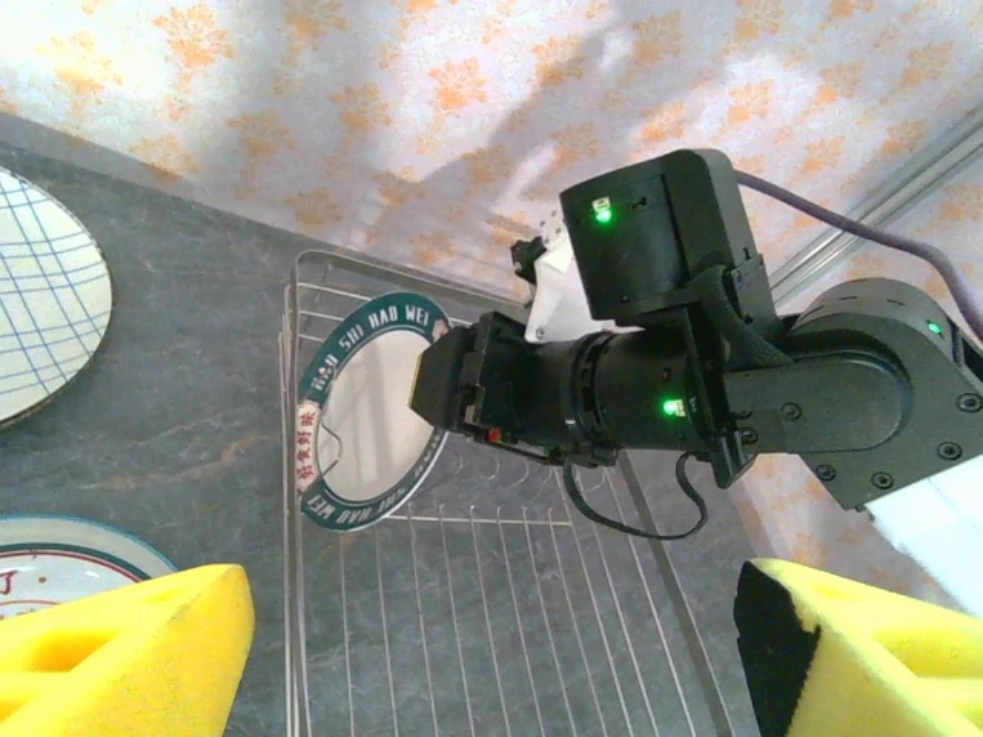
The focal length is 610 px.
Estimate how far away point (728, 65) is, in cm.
58.9
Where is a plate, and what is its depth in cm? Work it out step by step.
Pixel: (366, 452)
Opposite edges: (366, 525), (375, 299)
Size in pixels = √((375 - 366)² + (525 - 299)²) = 226 px
Real size ≈ 16.9 cm
Depth = focal length × real size / size in pixels = 610 × 16.9 / 226 = 45.6 cm
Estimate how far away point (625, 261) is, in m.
0.241
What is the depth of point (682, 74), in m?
0.589
